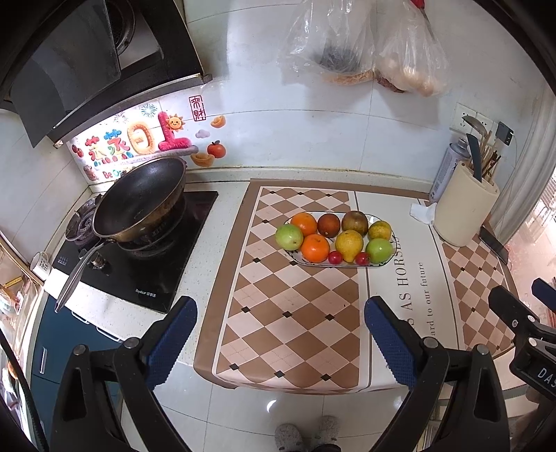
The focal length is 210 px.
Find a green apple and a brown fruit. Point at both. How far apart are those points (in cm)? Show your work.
Green apple: pixel (288, 236), depth ~ 42.1 cm
Brown fruit: pixel (329, 223), depth ~ 46.2 cm
Difference in the image plane ~ 9.6 cm
Depth difference = 46.2 - 42.1 = 4.1 cm
Straight-line distance = sqrt(difference in the image plane**2 + depth difference**2) = sqrt(9.6**2 + 4.1**2) = 10.4 cm
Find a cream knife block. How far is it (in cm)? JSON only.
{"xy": [456, 225], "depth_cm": 42.0}
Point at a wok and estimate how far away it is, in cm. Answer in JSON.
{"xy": [134, 206], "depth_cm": 53.3}
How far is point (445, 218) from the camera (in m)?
0.45
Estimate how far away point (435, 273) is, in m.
0.42
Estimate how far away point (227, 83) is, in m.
0.43
